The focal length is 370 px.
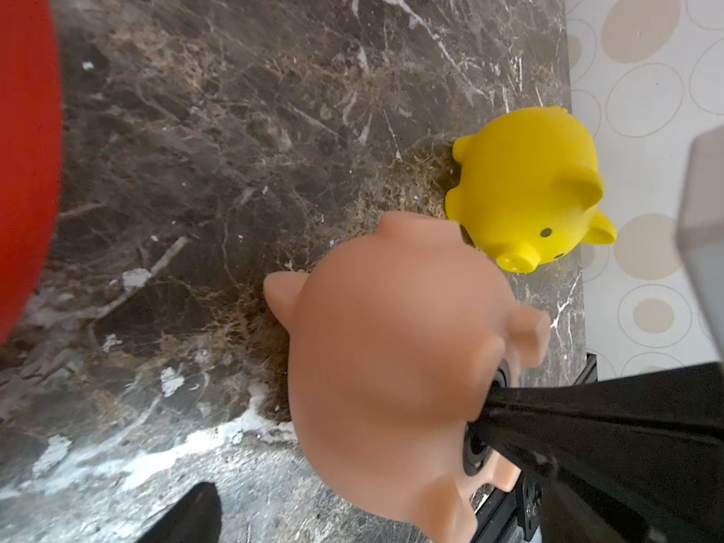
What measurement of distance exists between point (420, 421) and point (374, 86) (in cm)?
20.7

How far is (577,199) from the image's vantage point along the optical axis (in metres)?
0.245

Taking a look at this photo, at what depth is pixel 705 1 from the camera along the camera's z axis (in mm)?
549

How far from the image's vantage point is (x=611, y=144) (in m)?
0.641

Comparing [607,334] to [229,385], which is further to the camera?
[607,334]

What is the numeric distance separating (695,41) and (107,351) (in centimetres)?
81.3

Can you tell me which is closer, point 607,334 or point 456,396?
point 456,396

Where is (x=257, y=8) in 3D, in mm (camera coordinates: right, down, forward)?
(-50, -118, 189)

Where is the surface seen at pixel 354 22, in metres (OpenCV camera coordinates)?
(-0.004, -0.143, 0.239)

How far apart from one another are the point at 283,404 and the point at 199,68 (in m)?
0.147

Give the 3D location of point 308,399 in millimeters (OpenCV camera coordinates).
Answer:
(-20, 45, 138)

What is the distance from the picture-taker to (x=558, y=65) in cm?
57.0

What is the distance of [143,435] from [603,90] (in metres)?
0.792

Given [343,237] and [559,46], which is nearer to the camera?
[343,237]

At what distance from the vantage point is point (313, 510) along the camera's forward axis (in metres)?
0.194

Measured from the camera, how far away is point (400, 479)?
122 millimetres

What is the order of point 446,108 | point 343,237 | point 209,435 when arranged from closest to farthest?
1. point 209,435
2. point 343,237
3. point 446,108

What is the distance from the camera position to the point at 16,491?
115 millimetres

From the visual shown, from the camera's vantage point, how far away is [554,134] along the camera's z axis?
10.08 inches

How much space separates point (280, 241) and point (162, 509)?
0.116 metres

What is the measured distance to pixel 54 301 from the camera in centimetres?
12.6

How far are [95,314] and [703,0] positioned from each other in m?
0.829

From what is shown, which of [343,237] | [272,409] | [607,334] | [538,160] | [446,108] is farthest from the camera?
[607,334]
